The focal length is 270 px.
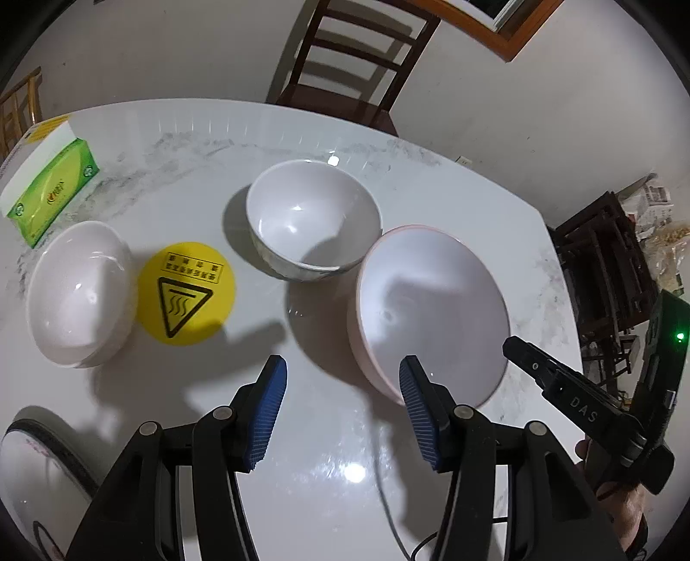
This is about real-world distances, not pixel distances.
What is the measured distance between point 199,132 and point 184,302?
0.787 feet

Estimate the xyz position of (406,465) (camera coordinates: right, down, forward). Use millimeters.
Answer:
(59, 162, 208)

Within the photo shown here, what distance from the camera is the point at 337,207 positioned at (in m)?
0.254

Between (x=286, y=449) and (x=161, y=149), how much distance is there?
0.361m

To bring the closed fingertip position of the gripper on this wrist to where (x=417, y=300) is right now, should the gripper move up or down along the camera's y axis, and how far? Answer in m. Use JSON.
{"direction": "up", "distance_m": 0.028}

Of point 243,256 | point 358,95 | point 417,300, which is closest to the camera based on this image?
point 243,256

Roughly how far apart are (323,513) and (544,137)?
60.99 inches

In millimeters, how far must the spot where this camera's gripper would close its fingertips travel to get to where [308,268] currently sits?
77

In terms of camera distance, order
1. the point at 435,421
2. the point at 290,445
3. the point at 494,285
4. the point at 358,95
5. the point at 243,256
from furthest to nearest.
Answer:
the point at 358,95 > the point at 243,256 > the point at 494,285 > the point at 290,445 > the point at 435,421

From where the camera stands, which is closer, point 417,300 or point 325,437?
point 325,437

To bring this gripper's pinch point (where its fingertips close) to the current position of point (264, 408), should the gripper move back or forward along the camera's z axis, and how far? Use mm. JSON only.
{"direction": "back", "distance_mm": 49}

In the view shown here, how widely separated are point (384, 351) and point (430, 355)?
0.047 m

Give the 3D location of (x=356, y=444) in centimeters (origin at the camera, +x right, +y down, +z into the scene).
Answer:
(1.1, 13.0, 20.3)

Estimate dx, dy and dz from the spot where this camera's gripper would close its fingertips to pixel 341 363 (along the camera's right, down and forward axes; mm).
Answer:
(-2, 26, 96)

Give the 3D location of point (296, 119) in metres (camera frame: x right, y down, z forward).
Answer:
(-0.070, -0.262, 0.334)

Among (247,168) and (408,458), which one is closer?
(408,458)

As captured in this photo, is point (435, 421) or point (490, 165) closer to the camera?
point (435, 421)

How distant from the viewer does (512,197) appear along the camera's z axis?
487mm

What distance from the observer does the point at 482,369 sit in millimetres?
201

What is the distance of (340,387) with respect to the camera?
0.218m

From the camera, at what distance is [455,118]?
0.855 m

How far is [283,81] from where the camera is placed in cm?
69.9

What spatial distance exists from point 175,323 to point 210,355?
0.041m

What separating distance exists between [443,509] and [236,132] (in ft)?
1.695

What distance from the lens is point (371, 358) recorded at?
14.9 centimetres

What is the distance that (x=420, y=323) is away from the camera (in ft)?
0.827

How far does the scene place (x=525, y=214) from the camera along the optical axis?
1.580 feet
